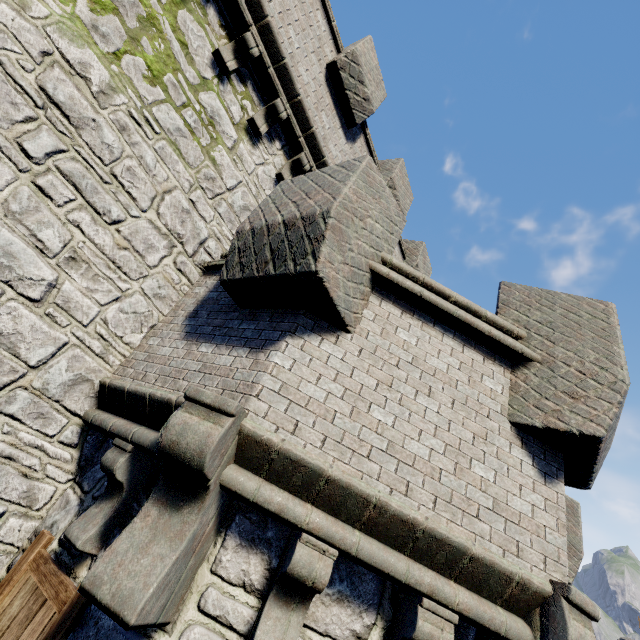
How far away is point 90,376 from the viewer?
12.2 ft

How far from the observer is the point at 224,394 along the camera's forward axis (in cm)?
287

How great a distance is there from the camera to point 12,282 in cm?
316

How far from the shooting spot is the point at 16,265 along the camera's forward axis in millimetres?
3182

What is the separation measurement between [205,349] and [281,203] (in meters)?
1.86

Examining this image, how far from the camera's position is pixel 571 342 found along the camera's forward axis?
366 centimetres

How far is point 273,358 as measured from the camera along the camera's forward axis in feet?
9.68

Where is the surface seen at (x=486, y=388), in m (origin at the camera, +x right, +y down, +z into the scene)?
(1.82, 0.75, 3.50)

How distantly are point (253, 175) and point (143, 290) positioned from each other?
116 inches

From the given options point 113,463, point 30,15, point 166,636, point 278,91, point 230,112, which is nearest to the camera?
point 166,636

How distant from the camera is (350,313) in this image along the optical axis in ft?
10.7

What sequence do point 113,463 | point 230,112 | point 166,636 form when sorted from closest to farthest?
point 166,636 → point 113,463 → point 230,112

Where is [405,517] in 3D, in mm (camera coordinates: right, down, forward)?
(696, 1607, 2604)

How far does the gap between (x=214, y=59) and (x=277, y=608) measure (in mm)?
6966

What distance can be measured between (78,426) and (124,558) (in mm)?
2070

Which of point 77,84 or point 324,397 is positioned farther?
point 77,84

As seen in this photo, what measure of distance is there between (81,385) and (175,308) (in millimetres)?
1414

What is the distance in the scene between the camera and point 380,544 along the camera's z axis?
8.56 feet

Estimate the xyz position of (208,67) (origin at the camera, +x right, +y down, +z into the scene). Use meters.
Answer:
(-1.74, -3.94, 4.99)

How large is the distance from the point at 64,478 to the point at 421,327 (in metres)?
4.30

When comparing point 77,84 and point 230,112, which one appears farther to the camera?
point 230,112

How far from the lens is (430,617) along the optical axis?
8.00 ft

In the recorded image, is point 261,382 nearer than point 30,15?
Yes
